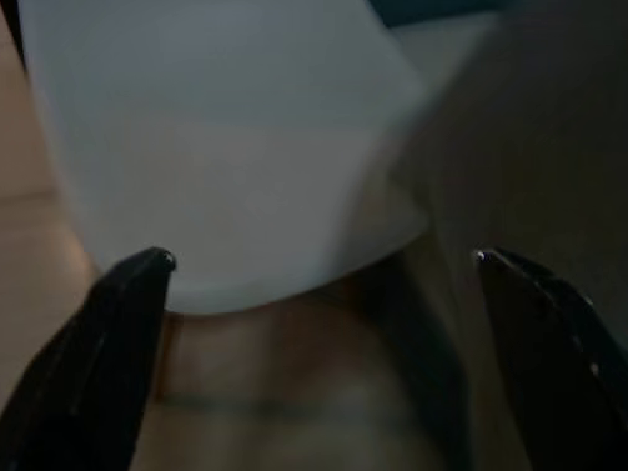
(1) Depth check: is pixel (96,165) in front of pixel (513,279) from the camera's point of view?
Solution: No
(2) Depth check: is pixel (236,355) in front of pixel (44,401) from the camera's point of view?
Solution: No
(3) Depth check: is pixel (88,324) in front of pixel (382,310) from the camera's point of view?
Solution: Yes
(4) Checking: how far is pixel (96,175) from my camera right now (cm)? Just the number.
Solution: 44.4
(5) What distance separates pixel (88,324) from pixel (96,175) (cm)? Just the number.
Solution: 40.4
